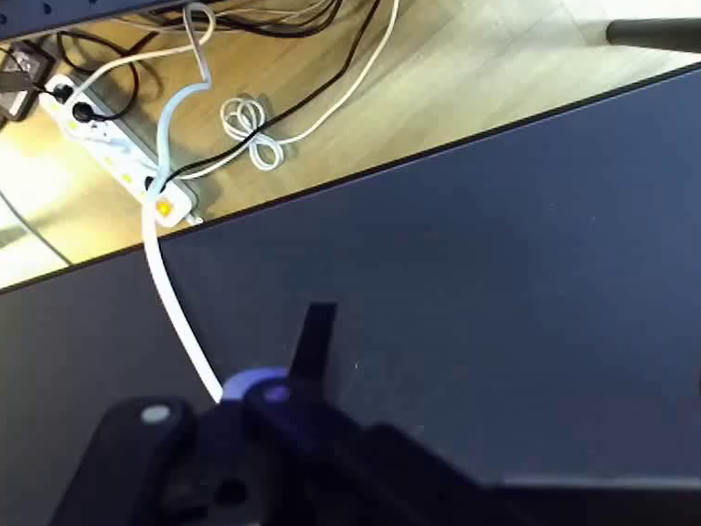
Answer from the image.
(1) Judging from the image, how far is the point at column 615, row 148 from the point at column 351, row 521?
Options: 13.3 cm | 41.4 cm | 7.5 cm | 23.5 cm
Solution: 41.4 cm
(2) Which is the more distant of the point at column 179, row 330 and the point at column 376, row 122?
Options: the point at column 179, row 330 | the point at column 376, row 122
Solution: the point at column 376, row 122
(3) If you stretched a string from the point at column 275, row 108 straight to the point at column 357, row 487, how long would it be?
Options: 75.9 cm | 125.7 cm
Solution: 125.7 cm
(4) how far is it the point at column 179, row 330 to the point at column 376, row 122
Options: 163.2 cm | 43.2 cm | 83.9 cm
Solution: 83.9 cm
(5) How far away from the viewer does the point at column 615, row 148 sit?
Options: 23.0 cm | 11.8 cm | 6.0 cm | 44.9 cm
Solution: 44.9 cm
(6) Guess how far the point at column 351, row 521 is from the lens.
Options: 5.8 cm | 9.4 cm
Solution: 9.4 cm
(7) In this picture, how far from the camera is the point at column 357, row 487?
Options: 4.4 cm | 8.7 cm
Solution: 8.7 cm
